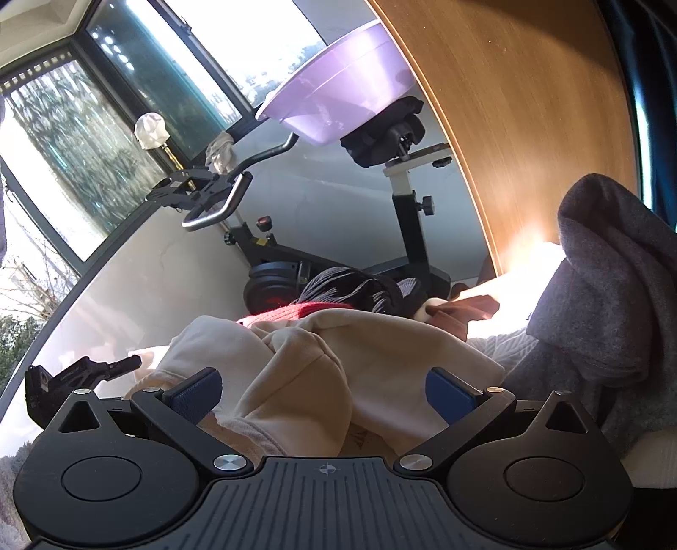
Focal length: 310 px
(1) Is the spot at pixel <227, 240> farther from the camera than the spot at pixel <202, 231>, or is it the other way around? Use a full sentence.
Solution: Of the pair the spot at pixel <227, 240> and the spot at pixel <202, 231>, the one farther out is the spot at pixel <202, 231>.
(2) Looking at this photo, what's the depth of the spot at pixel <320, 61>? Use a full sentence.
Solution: Along the camera's viewing axis, the spot at pixel <320, 61> is 18.9 in out.
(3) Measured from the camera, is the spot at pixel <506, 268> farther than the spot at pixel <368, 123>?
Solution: No
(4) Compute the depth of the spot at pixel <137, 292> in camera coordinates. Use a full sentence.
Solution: In this image, the depth of the spot at pixel <137, 292> is roughly 44.5 in.
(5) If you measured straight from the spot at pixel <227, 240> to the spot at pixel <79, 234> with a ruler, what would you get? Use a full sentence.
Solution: The spot at pixel <227, 240> and the spot at pixel <79, 234> sit about 27.3 in from each other.
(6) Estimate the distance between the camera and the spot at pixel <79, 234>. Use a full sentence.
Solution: Seen from the camera, the spot at pixel <79, 234> lies at a depth of 40.9 in.
